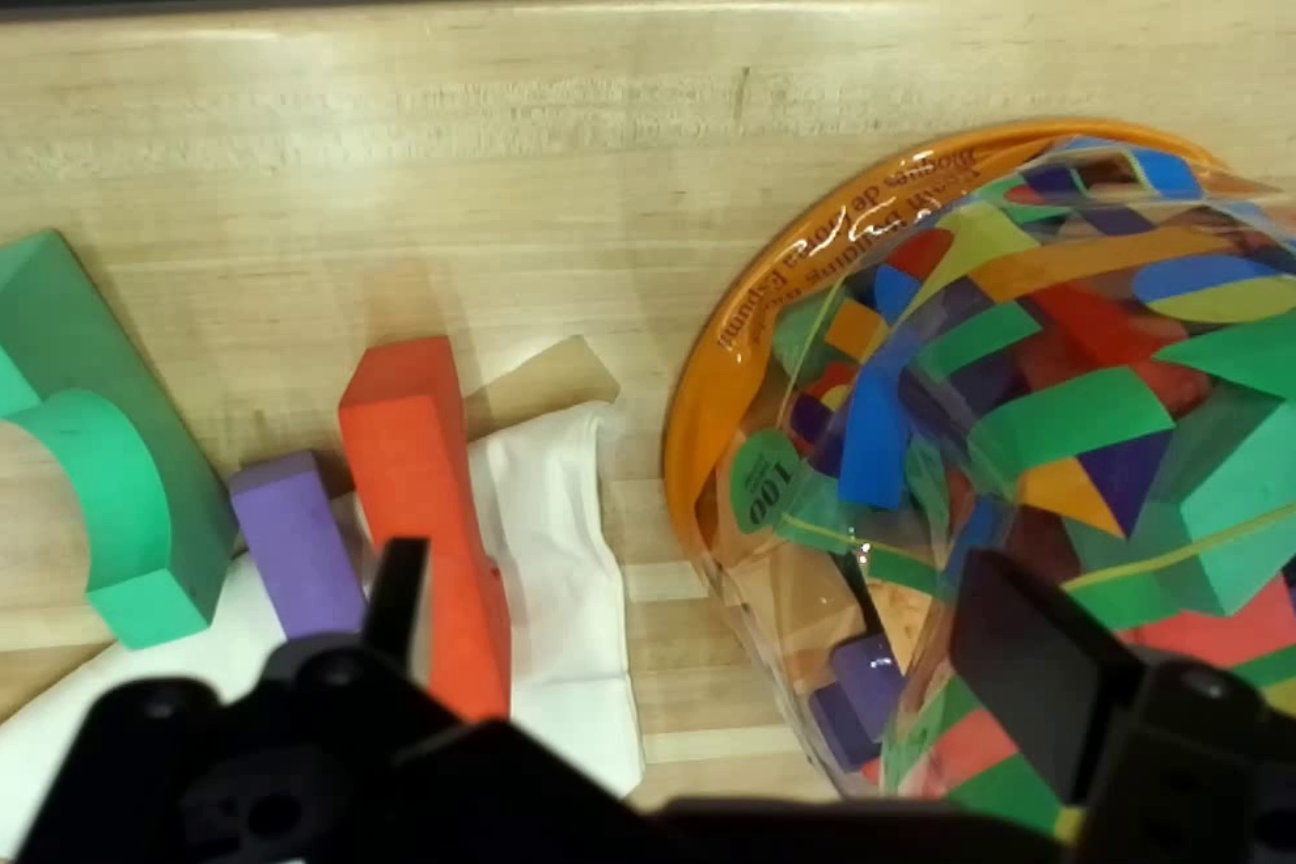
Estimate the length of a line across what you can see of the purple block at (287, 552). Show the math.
True size ~ 3.7 cm
Opposite edges: (256, 564), (340, 534)
Size in the image = sqrt((340 - 256)**2 + (564 - 534)**2) = 89 px
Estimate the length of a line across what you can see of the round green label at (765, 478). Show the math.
True size ~ 3.8 cm
Opposite edges: (765, 431), (765, 526)
Size in the image = 526 - 431 = 95 px
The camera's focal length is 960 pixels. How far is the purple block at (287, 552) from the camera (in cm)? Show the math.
Distance = focal length * true size / size in the image = 960 * 3.7 / 89 = 39.9 cm
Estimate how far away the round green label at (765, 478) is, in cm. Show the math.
Distance = focal length * true size / size in the image = 960 * 3.8 / 95 = 38.4 cm
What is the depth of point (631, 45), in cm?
34.6
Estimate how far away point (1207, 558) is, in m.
0.220
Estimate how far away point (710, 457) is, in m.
0.413
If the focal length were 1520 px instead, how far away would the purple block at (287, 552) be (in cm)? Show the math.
Distance = focal length * true size / size in the image = 1520 * 3.7 / 89 = 63.2 cm
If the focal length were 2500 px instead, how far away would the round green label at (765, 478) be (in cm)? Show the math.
Distance = focal length * true size / size in the image = 2500 * 3.8 / 95 = 100.0 cm
